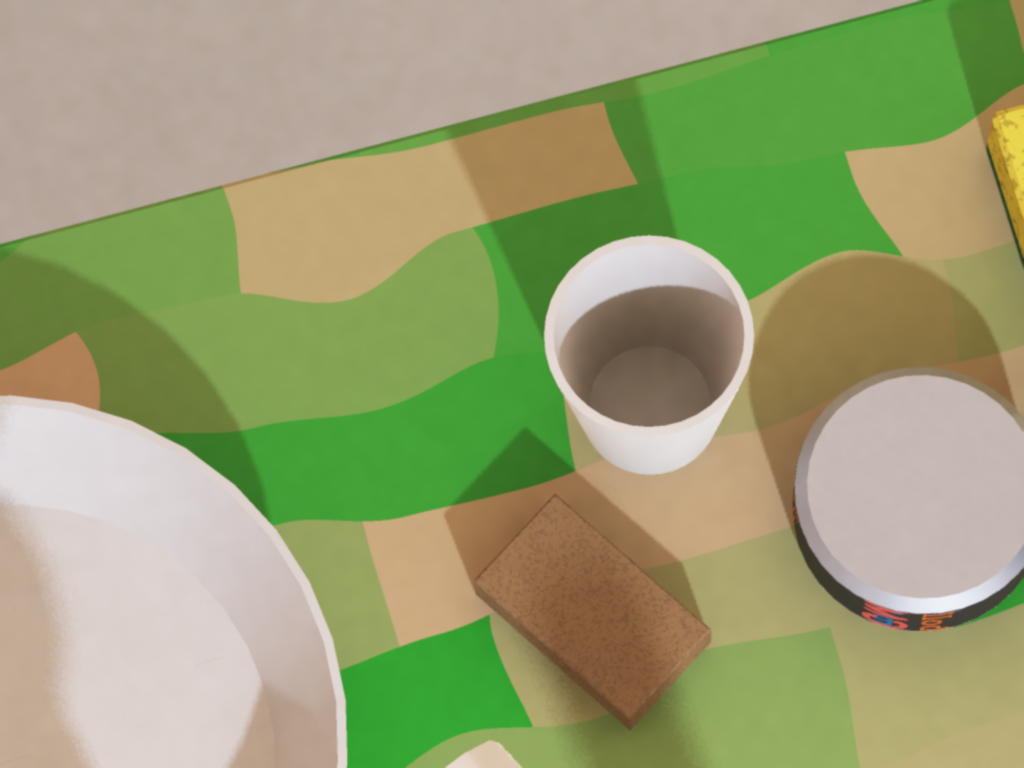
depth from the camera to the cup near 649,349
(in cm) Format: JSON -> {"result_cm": 148}
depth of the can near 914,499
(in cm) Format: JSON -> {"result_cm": 143}
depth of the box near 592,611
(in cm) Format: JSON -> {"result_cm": 144}
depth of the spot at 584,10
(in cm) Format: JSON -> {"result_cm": 232}
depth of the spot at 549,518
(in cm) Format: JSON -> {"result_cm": 145}
